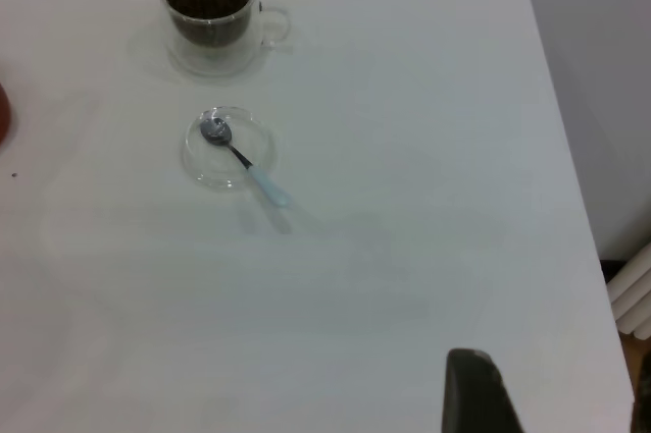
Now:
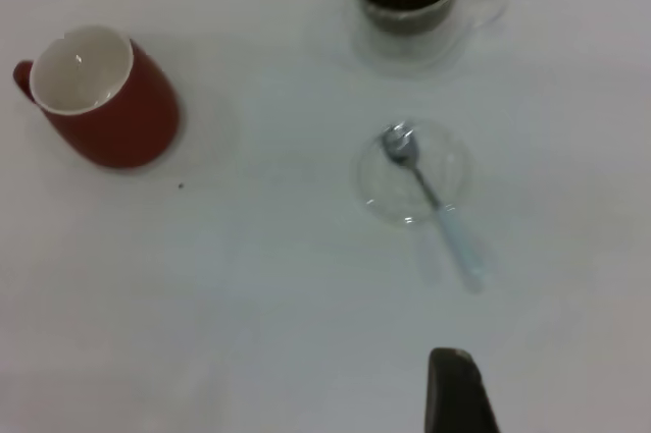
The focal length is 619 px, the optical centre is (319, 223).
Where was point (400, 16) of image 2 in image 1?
[206, 22]
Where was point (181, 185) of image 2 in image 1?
[14, 174]
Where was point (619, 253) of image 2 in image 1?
[391, 193]
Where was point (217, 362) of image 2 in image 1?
[58, 315]
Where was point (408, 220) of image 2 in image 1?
[228, 184]
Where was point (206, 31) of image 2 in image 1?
[34, 52]
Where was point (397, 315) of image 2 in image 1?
[224, 257]
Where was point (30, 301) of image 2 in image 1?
out of view
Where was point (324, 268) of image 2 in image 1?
[157, 228]
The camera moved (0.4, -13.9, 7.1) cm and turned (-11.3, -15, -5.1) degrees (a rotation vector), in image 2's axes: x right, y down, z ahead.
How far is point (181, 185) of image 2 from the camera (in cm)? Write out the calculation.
Match in image 1: (14, 174)
Lens distortion: small
Corrected for the turn = (14, 174) rotated by (11.3, 15, 5.1) degrees = (199, 38)
Parallax in y = 38 − 185 = -147 px
Pixels from centre = 38 − 223 = -185 px
Depth = (focal length × move down − pixels from centre × move ahead) / parallax = (619 × (-13.9) − (-185) × 7.1) / (-147) = (-8604.1 − (-1313.5)) / (-147) = -7290.6 / (-147) = 49.6 cm
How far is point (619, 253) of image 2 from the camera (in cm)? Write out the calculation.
Match in image 1: (391, 193)
Lens distortion: small
Corrected for the turn = (391, 193) rotated by (11.3, 15, 5.1) degrees = (578, 76)
Parallax in y = 76 − 253 = -177 px
Pixels from centre = 76 − 223 = -147 px
Depth = (focal length × move down − pixels from centre × move ahead) / parallax = (619 × (-13.9) − (-147) × 7.1) / (-177) = (-8604.1 − (-1043.7)) / (-177) = -7560.4 / (-177) = 42.7 cm
